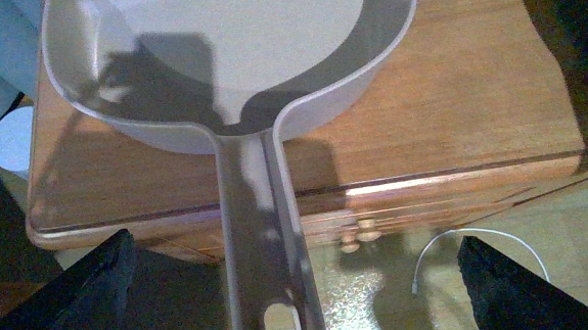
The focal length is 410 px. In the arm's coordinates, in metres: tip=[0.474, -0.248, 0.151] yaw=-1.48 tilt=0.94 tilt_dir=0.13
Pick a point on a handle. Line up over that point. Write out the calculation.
Handle: pixel (261, 247)
Where the gripper would land: (288, 279)
Gap right in the image ≈ -0.011 m
Gap up in the image ≈ 0.014 m
Image right, in the arm's axes = (cos(yaw), sin(yaw)) = (cos(-1.48), sin(-1.48)) = (0.091, -0.996)
Image up, in the arm's axes = (-sin(yaw), cos(yaw)) = (0.996, 0.091)
Move = gap right × image right + gap up × image up = -0.011 × (0.091, -0.996) + 0.014 × (0.996, 0.091) = (0.013, 0.012) m
Goal = tip + move = (0.474, -0.248) + (0.013, 0.012) = (0.487, -0.236) m
Distance to move = √(0.013² + 0.012²) = 0.018 m
Lined up to begin with (within 0.02 m)? 0.018 < 0.02, so yes
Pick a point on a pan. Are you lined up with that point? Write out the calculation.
Pan: pixel (240, 24)
Where the gripper would land: (288, 279)
Gap right in the image ≈ -0.029 m
Gap up in the image ≈ 0.180 m
Image right, in the arm's axes = (cos(yaw), sin(yaw)) = (cos(-1.48), sin(-1.48)) = (0.091, -0.996)
Image up, in the arm's axes = (-sin(yaw), cos(yaw)) = (0.996, 0.091)
Move = gap right × image right + gap up × image up = -0.029 × (0.091, -0.996) + 0.180 × (0.996, 0.091) = (0.177, 0.045) m
Goal = tip + move = (0.474, -0.248) + (0.177, 0.045) = (0.651, -0.203) m
Distance to move = √(0.177² + 0.045²) = 0.183 m
Lined up (within 0.02 m)? 0.183 ≥ 0.02, so no
